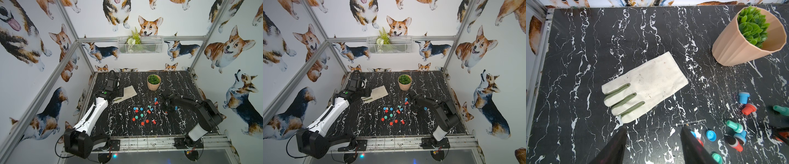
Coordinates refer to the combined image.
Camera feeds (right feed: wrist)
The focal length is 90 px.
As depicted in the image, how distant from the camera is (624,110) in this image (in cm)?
26.4

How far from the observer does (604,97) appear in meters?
0.282

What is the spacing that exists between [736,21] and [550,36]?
0.584 m

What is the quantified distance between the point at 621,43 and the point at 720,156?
1.502ft

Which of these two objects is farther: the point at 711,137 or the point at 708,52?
the point at 708,52

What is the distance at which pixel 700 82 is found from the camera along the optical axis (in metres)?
0.320

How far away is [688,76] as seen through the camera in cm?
32.2

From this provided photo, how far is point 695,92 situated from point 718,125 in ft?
0.380

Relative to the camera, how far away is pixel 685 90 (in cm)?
30.8

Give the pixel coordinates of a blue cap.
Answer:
(710, 135)

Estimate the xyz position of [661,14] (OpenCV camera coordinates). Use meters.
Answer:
(0.028, -0.260, 0.386)

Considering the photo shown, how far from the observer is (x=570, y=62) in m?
0.303

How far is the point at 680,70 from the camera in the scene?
326mm

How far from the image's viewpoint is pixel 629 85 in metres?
0.288

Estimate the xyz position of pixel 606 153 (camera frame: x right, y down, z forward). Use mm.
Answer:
(-33, 47, 63)

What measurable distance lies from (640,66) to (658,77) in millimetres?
68

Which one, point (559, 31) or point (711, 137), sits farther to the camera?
point (559, 31)
